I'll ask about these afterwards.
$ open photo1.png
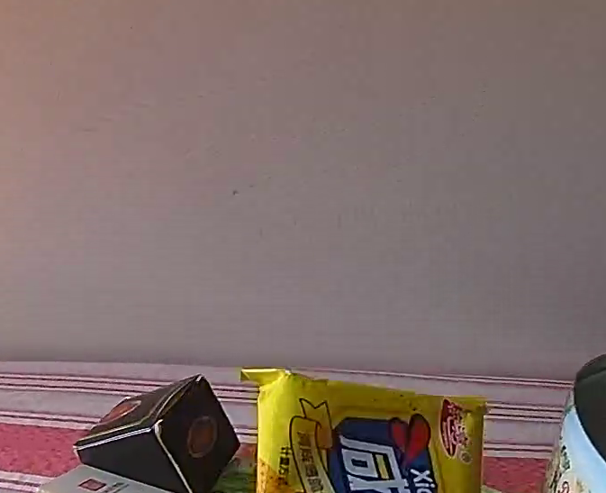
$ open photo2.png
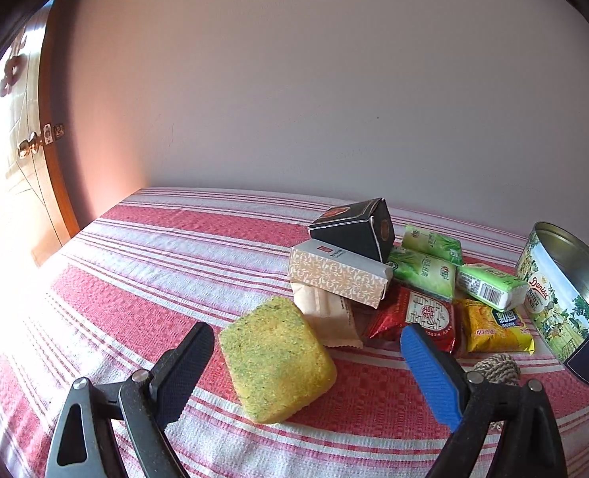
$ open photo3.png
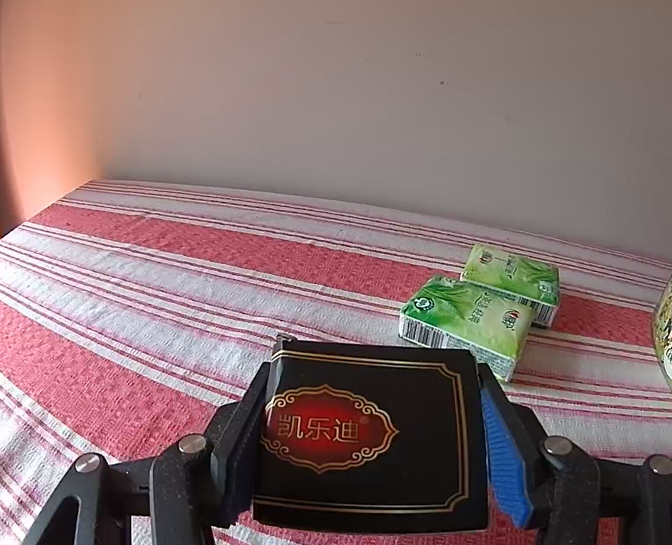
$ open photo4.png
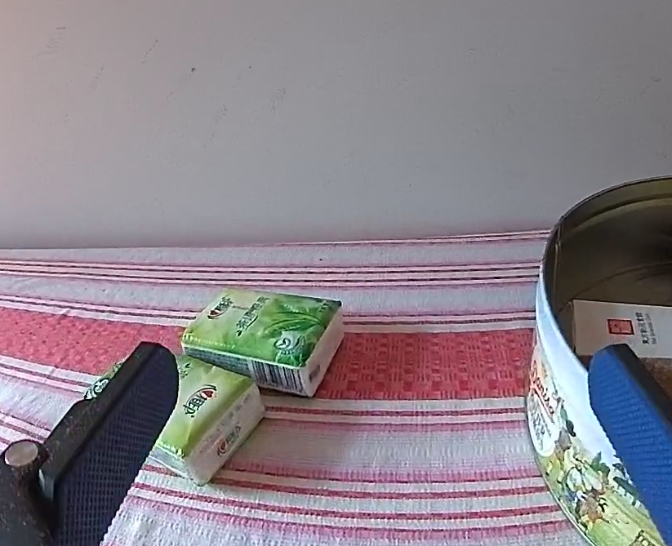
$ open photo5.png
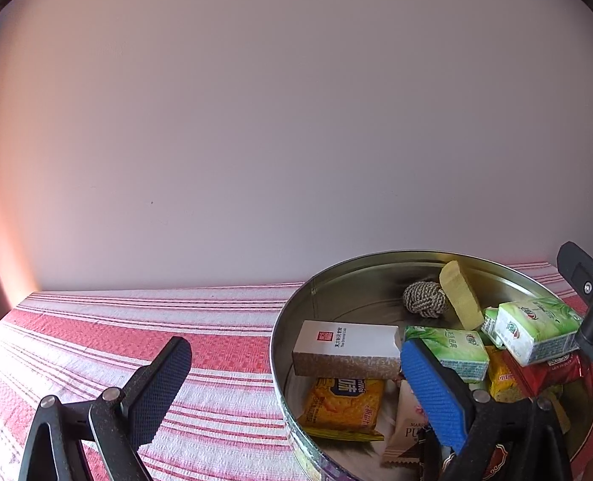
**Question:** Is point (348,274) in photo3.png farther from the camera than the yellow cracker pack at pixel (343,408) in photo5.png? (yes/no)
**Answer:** yes

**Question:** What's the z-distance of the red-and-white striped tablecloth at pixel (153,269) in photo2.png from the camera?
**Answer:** 23.3 centimeters

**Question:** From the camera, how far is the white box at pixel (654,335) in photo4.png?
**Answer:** 16.5 centimeters

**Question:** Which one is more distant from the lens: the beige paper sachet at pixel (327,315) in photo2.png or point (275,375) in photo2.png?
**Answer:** the beige paper sachet at pixel (327,315) in photo2.png

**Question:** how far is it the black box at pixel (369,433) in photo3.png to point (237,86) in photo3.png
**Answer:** 38.7 centimeters

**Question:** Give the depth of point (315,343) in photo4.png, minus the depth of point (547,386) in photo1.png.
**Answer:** -18.5 centimeters

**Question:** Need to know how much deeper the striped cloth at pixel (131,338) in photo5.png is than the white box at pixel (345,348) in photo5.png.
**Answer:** 9.4 centimeters

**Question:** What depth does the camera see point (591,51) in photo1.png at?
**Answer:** 36.1 centimeters

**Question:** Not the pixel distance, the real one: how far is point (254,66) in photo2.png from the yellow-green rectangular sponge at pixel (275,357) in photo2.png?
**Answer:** 38.2 centimeters

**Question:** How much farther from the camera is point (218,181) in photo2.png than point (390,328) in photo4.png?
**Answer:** 15.1 centimeters

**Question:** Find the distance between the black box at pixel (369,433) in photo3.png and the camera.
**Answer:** 9.0 centimeters

